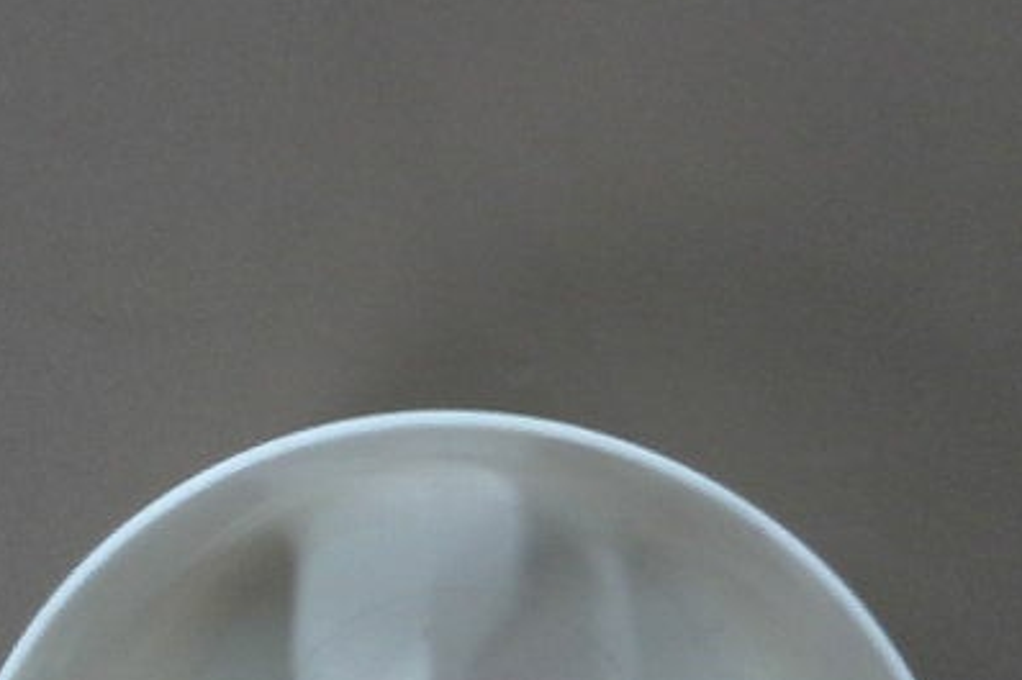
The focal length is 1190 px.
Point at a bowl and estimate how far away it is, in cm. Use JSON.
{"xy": [360, 578], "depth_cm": 17.6}
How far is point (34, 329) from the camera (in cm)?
18.4
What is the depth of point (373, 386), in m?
0.18
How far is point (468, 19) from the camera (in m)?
0.18
